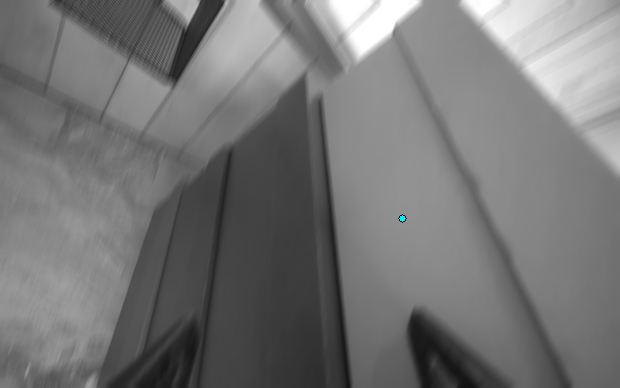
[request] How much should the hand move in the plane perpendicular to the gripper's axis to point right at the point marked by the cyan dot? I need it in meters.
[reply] Slide 0.052 m right and 0.026 m up.
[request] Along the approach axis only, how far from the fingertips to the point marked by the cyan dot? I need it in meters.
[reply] Still 0.037 m.
